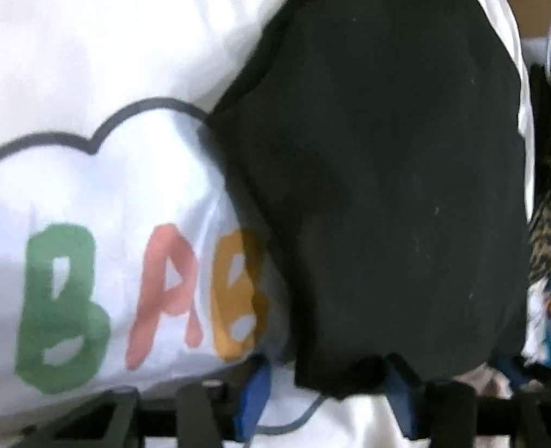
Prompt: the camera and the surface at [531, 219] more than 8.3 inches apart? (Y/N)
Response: Y

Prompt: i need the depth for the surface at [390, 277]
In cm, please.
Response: 17

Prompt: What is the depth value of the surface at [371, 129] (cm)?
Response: 16

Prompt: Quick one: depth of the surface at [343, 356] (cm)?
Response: 15

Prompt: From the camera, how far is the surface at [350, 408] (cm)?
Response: 18

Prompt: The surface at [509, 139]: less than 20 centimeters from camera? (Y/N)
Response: N

